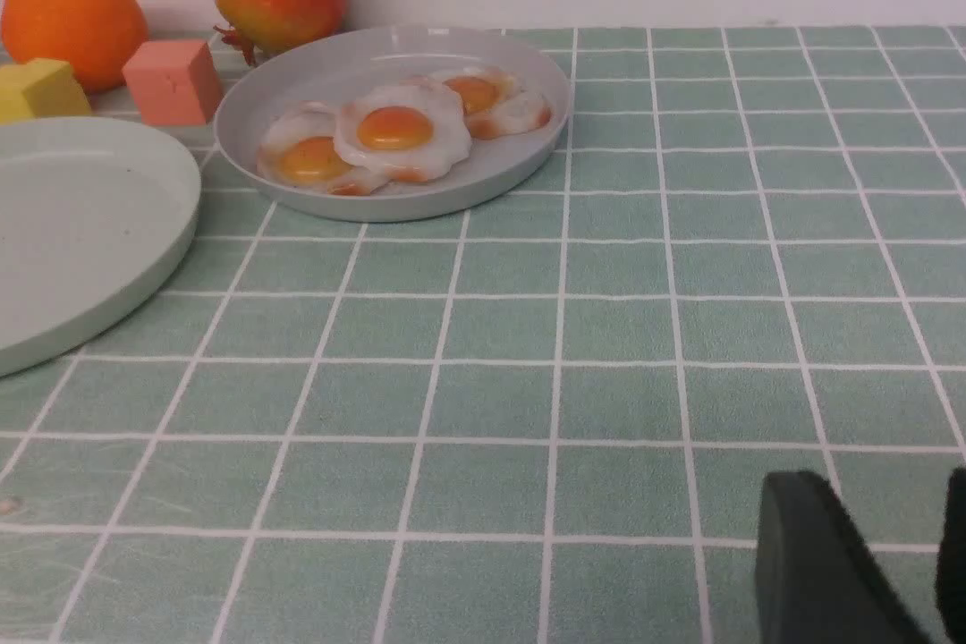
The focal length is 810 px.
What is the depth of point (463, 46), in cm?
50.5
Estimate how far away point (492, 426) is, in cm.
29.8
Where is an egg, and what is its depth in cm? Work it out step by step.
Position in the image: (395, 130)
Edge pixels: (335, 149), (463, 120)
Size in the image = √((463 − 335)² + (149 − 120)²) = 131 px
True size ≈ 7.0 cm
Depth = focal length × true size ÷ size in the image = 810 × 7.0 ÷ 131 = 43.3 cm
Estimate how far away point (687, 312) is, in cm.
34.0
